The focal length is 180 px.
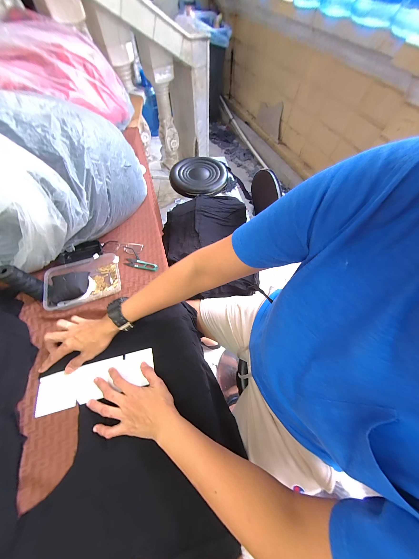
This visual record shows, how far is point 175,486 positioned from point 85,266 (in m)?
0.52

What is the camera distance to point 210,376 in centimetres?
51.9

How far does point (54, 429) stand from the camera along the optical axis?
13.54 inches

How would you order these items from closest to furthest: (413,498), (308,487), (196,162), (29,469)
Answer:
(413,498) → (29,469) → (308,487) → (196,162)

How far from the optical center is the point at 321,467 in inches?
13.55

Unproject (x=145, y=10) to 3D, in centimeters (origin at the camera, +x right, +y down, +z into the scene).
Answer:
(-27.9, -116.6, 78.5)

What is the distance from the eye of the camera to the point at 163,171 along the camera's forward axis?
1377 millimetres

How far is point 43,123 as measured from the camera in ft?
1.16

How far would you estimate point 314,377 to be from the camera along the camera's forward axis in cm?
27.3

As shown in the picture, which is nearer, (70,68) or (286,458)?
(286,458)

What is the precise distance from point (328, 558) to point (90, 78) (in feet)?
3.93

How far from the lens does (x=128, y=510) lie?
29.5cm

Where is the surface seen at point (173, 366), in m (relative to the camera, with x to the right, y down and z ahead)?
(-0.081, 0.198, 0.412)

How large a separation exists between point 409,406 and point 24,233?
628 mm

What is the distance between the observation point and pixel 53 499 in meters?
0.30

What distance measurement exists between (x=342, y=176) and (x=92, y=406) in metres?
0.53

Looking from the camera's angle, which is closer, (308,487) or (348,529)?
(348,529)

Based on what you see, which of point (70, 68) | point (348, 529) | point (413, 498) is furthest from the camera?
point (70, 68)

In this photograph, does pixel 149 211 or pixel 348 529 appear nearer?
pixel 348 529

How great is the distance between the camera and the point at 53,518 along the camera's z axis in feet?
0.94

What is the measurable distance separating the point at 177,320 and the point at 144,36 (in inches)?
49.95

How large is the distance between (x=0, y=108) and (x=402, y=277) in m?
0.62

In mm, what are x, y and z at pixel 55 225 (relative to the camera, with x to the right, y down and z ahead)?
(-326, -114, 383)
